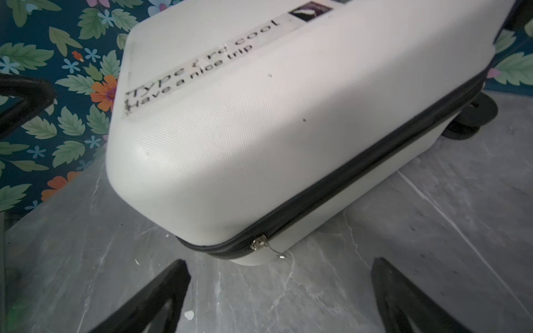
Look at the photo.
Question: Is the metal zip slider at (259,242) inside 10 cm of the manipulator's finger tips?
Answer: yep

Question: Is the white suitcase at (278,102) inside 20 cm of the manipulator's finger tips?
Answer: yep

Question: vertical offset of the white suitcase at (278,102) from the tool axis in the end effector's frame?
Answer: up 6.8 cm

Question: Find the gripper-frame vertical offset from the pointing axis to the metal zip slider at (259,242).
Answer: down 3.7 cm

